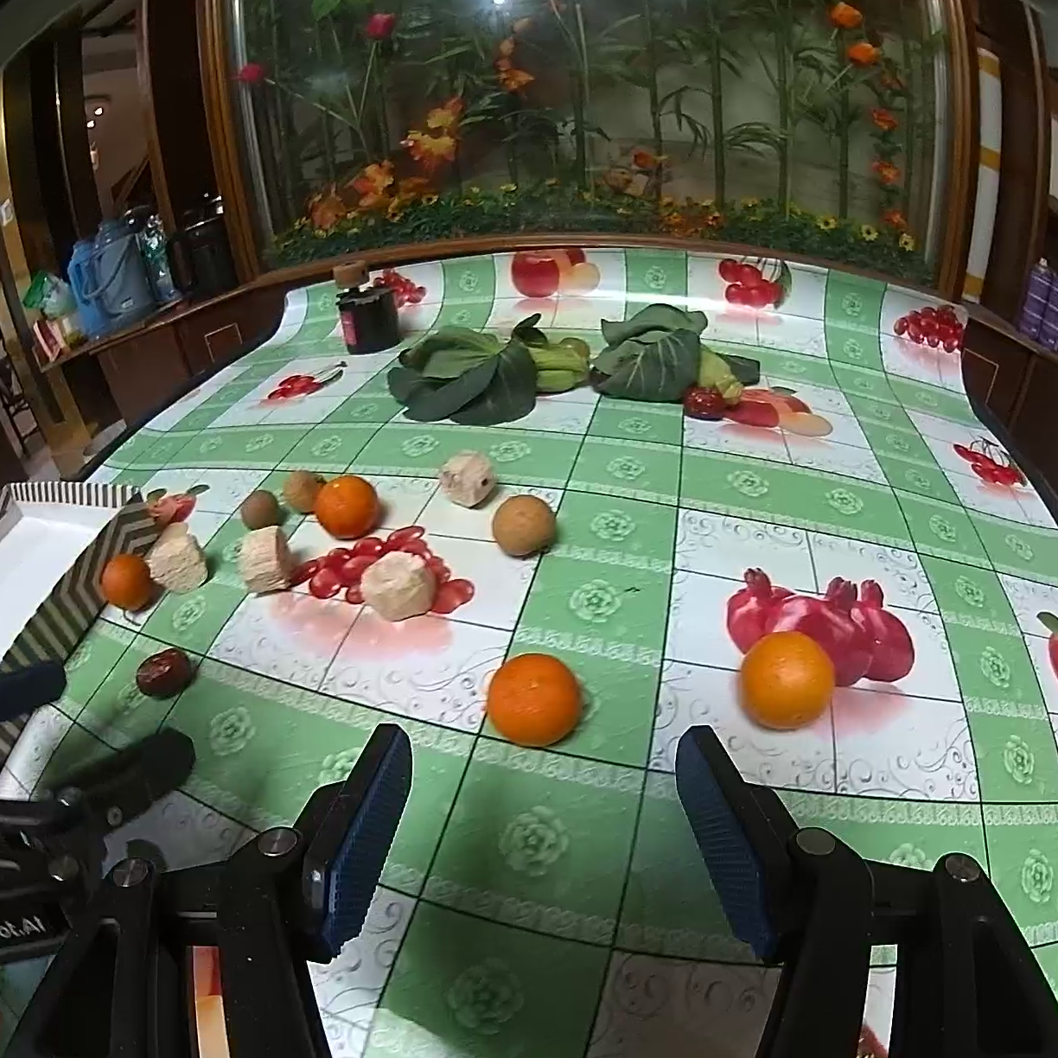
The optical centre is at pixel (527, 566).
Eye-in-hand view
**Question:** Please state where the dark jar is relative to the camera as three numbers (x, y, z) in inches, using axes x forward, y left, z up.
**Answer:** 17.0, 6.1, 10.4

